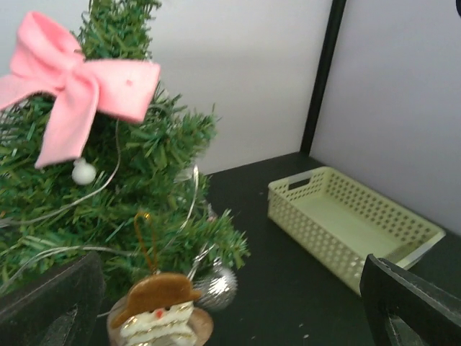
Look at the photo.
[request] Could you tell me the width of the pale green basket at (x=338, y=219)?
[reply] Best guess: 29.6 centimeters.
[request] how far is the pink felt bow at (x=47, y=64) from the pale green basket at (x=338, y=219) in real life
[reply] My estimate is 64.3 centimeters.
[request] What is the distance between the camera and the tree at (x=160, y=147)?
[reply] The camera is 19.9 centimeters from the tree at (x=160, y=147).
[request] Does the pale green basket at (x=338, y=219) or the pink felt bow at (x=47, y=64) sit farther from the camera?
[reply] The pale green basket is the more distant one.
